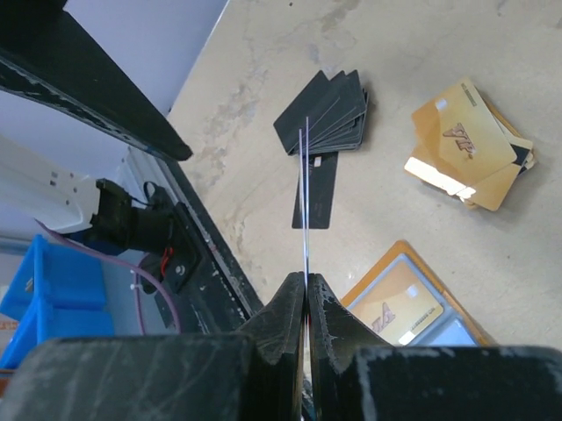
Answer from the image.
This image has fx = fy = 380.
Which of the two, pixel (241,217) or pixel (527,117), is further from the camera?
Pixel (241,217).

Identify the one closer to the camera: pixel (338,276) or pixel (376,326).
Pixel (376,326).

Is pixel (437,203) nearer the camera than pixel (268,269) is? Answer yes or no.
Yes.

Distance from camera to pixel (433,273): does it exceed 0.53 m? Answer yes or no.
No.

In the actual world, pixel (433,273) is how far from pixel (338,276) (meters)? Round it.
0.10 m.

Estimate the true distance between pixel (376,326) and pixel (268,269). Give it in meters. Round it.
0.16 m.

